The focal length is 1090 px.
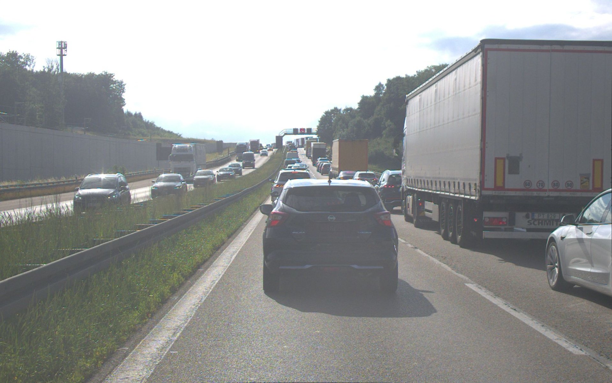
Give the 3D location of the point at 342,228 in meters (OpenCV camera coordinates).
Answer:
(0.48, 0.51, 13.58)

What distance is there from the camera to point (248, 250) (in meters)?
21.5

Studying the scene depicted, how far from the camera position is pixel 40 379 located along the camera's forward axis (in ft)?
24.4

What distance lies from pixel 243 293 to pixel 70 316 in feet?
16.7

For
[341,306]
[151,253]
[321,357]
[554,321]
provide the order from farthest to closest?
[151,253]
[341,306]
[554,321]
[321,357]

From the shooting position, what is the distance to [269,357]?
9.09 m

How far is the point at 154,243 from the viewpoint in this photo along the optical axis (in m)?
15.8

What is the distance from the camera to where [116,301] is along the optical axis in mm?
10910

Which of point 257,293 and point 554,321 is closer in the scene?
point 554,321

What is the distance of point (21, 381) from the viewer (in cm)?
695

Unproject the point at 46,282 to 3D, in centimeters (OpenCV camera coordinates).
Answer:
(-212, 77, 900)

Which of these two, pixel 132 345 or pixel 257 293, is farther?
pixel 257 293

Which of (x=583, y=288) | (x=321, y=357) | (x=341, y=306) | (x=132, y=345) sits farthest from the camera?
(x=583, y=288)

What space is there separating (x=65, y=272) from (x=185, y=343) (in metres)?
1.25

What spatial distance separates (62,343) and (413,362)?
9.25 ft

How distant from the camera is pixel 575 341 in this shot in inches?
398

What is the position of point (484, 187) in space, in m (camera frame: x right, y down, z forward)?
(3.37, -0.01, 20.36)

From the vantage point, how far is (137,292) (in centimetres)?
1210

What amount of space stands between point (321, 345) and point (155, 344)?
152 cm

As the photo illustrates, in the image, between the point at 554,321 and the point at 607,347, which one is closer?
the point at 607,347

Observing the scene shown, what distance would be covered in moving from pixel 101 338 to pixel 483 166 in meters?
12.6

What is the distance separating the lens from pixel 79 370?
815 centimetres

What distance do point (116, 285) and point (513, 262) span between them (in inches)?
402
